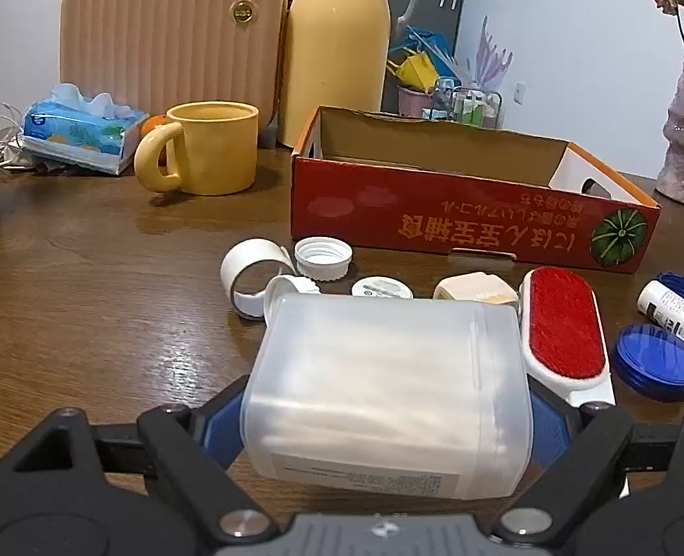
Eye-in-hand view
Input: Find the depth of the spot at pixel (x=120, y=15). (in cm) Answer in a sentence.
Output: From the viewpoint of this photo, the spot at pixel (x=120, y=15) is 49.0 cm away.
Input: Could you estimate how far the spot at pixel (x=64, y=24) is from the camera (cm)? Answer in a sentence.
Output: Looking through the camera, the spot at pixel (x=64, y=24) is about 48.5 cm away.
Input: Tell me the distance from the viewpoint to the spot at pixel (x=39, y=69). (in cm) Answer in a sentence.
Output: The spot at pixel (x=39, y=69) appears at a camera distance of 232.1 cm.
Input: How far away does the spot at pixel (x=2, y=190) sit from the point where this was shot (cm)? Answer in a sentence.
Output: Seen from the camera, the spot at pixel (x=2, y=190) lies at a depth of 43.5 cm.
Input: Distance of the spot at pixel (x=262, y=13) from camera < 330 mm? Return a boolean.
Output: False
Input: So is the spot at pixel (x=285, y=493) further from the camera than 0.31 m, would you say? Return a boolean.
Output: False
